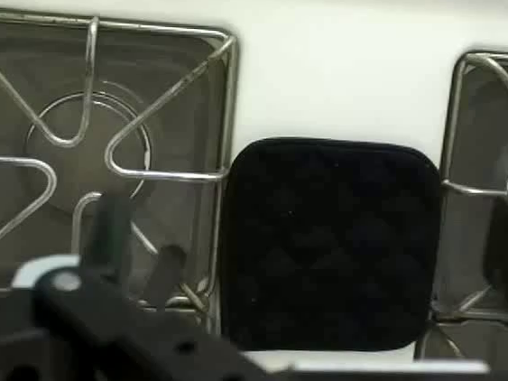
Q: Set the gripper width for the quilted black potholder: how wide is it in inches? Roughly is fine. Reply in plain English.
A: The span of the quilted black potholder from edge to edge is 7 inches.
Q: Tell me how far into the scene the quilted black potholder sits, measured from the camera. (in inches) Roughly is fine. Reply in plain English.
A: The picture puts the quilted black potholder at a depth of 20 inches.
